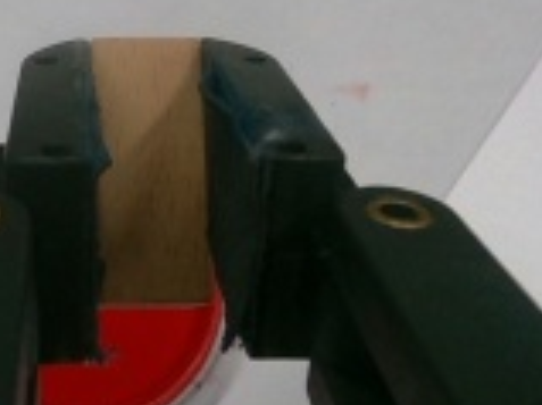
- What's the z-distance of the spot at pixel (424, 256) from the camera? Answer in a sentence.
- Relative to the camera, the spot at pixel (424, 256) sits at a depth of 7.6 centimetres.
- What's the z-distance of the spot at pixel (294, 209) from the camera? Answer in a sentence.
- Relative to the camera, the spot at pixel (294, 209) sits at a depth of 8.3 centimetres.
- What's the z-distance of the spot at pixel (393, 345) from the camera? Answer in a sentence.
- Relative to the camera, the spot at pixel (393, 345) sits at a depth of 6.9 centimetres.
